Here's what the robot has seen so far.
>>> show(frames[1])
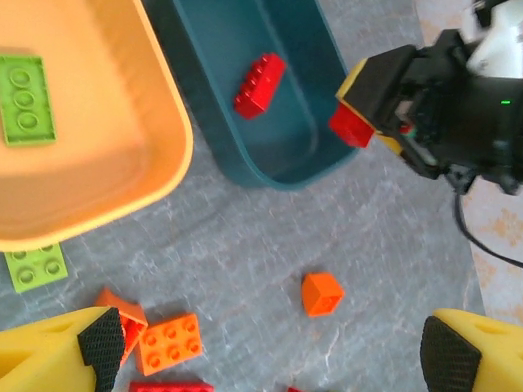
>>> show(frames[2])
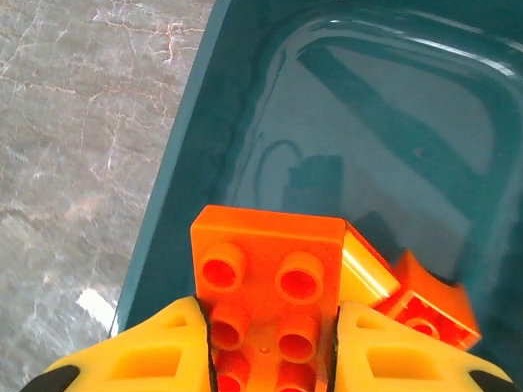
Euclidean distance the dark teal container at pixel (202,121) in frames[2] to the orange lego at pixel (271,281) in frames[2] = 9.0 cm
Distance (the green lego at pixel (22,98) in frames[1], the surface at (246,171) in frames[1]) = 17.3 cm
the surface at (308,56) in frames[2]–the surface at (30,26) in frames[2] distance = 15.6 cm
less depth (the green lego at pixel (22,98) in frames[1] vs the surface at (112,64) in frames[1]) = the green lego at pixel (22,98) in frames[1]
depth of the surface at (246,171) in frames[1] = 32.9 cm
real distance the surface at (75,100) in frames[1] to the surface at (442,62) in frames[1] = 26.5 cm
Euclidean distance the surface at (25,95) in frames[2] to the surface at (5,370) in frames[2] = 15.7 cm
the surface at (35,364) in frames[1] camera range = 6.5 cm
